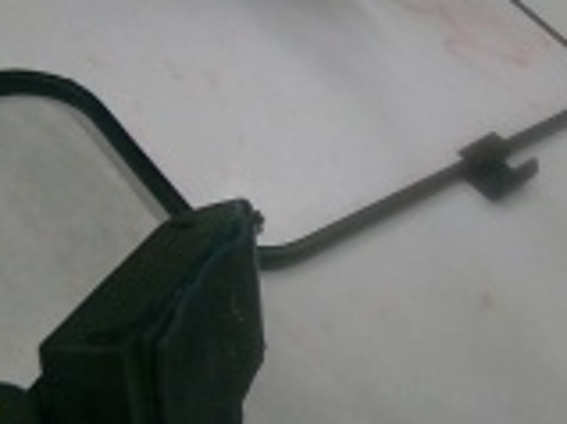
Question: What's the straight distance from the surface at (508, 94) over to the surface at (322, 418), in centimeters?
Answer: 13.1 centimeters

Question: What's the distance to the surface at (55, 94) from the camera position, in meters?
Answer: 0.216 meters

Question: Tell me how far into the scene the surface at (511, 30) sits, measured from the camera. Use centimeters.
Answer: 27.1 centimeters

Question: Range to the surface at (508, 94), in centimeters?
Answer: 24.6 centimeters

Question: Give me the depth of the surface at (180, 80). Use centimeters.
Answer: 22.5 centimeters

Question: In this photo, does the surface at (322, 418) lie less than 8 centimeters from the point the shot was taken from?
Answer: no

